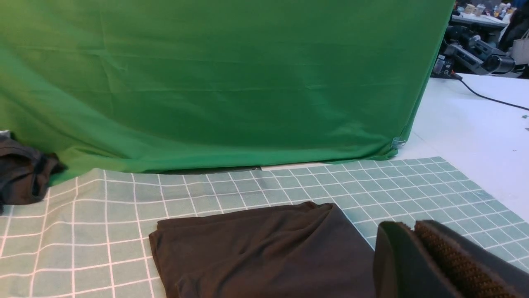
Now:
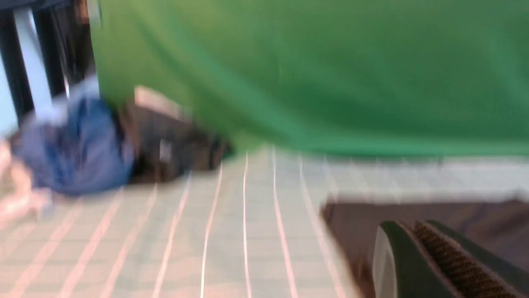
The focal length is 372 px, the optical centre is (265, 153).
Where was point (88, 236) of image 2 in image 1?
out of view
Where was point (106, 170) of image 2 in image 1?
out of view
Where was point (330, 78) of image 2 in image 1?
[161, 96]
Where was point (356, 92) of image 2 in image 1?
[187, 109]
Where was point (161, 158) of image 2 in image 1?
out of view
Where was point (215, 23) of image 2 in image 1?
[28, 41]
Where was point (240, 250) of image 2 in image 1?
[69, 295]
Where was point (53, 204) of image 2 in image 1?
out of view
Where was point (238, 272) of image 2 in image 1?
out of view
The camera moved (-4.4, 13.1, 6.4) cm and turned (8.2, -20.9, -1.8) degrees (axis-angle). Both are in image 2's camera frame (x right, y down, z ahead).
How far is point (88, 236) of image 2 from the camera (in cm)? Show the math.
Same point in image 1: out of view, so can't triangulate
Depth ≈ 45.5 cm
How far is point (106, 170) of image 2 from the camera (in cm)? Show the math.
Same point in image 1: out of view, so can't triangulate
Depth ≈ 56.2 cm
